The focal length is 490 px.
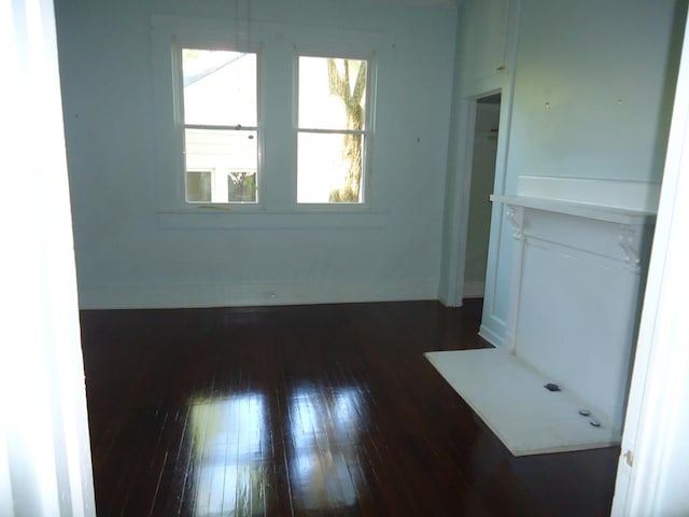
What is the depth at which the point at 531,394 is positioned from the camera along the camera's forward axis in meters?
3.07

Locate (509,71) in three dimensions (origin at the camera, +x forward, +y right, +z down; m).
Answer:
(3.74, 1.26, -1.42)

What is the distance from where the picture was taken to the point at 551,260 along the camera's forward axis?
3.23 m

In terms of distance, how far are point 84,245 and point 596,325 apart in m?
4.22

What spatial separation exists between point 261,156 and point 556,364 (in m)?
3.10

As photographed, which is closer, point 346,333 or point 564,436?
point 564,436

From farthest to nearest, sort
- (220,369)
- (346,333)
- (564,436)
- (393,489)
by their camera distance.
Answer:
(346,333) → (220,369) → (564,436) → (393,489)

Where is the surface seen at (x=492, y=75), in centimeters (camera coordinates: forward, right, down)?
(404, 122, -150)

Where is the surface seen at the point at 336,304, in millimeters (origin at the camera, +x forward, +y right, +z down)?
(5016, -82, 467)

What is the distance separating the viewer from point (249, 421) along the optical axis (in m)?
2.72

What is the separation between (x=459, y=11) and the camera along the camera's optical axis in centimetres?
471

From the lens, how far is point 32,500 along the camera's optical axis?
668 mm

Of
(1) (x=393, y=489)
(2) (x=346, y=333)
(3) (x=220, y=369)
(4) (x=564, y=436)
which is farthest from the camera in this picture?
(2) (x=346, y=333)

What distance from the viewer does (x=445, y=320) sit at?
4.60m

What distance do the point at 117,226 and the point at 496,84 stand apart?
356 centimetres

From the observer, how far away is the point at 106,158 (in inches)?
174

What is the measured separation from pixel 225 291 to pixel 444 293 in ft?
7.30

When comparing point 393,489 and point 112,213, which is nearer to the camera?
point 393,489

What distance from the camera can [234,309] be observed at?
187 inches

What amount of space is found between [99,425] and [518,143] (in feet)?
10.9

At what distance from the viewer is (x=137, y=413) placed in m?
2.80

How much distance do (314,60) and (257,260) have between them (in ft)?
6.53

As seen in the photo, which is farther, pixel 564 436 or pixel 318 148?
pixel 318 148
